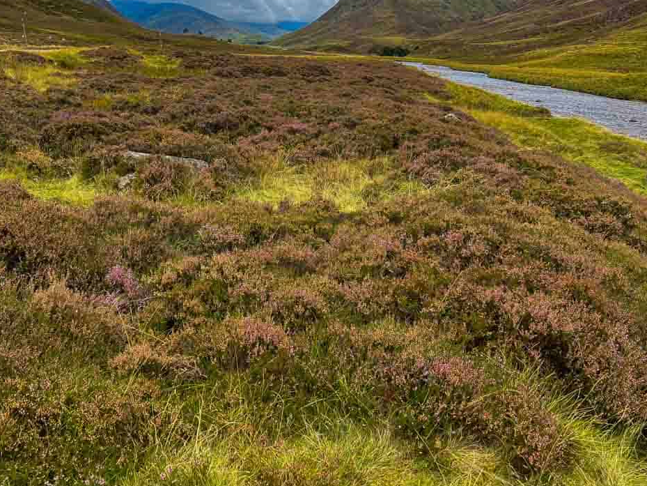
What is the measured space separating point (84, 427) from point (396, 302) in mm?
3393

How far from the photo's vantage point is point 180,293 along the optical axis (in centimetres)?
452

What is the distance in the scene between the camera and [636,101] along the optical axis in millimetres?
40747

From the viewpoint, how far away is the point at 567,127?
23561 millimetres

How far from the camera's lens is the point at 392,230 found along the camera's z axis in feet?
22.6

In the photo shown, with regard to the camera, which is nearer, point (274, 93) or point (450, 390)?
point (450, 390)

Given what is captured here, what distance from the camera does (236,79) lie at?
2561cm

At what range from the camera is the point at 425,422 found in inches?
119

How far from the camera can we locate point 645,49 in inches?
2755

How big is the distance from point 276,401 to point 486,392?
1.84 metres

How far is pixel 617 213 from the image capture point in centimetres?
875

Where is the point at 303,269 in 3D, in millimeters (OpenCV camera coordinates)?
(-307, 403, 5605)

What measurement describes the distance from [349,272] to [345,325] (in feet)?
5.00

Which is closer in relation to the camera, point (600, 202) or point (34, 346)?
point (34, 346)

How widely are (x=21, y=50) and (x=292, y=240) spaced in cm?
3170

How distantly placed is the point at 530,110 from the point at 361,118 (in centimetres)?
1970

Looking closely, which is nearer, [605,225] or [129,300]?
[129,300]

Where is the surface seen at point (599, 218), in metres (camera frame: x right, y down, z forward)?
(6.17, -0.54, 8.31)

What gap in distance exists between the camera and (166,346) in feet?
11.8

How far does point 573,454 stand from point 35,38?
88136 mm

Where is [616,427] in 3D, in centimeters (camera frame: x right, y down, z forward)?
(258, 162, 326)

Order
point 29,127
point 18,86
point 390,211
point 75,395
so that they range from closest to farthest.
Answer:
point 75,395
point 390,211
point 29,127
point 18,86

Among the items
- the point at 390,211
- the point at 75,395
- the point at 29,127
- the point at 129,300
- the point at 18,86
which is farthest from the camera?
the point at 18,86
